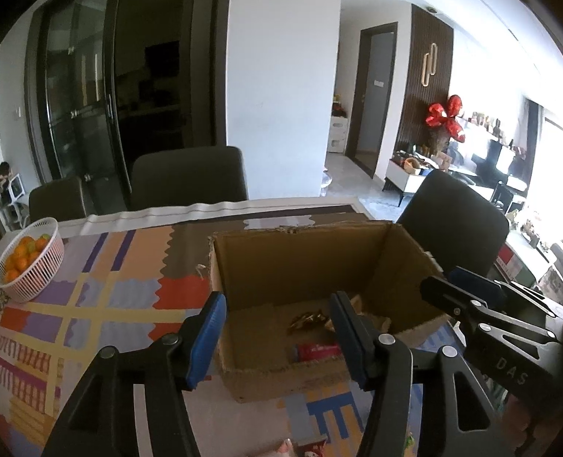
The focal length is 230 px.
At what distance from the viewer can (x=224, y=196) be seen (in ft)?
2.177

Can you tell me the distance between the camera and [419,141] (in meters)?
2.108

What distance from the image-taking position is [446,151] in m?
2.061

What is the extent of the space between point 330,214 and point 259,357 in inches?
15.51

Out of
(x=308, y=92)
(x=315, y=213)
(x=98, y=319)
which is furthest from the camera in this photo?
(x=308, y=92)

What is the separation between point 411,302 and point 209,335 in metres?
0.256

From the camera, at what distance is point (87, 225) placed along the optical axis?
0.464m

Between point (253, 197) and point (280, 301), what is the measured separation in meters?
1.167

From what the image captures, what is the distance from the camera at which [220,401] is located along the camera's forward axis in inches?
8.21

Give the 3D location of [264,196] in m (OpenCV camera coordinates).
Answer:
(-0.109, -0.208, 1.441)

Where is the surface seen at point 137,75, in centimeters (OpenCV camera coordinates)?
(-94.9, -103.7, 102.2)

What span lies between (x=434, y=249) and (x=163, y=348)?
30.87 inches

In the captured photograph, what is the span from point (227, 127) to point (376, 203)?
1681mm

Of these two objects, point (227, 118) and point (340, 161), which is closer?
point (227, 118)

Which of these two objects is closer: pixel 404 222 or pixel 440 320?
pixel 440 320

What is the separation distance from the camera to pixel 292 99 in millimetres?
1103

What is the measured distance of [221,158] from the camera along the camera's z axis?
64.0cm

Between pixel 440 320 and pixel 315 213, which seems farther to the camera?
pixel 315 213

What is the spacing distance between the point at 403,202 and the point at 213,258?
2529 mm

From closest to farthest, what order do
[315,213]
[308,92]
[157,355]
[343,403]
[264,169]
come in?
[157,355]
[343,403]
[315,213]
[308,92]
[264,169]

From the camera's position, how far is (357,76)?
2.633 m

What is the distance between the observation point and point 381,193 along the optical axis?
2384 millimetres

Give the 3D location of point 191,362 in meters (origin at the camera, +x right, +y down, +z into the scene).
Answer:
(-0.032, 0.047, 0.065)
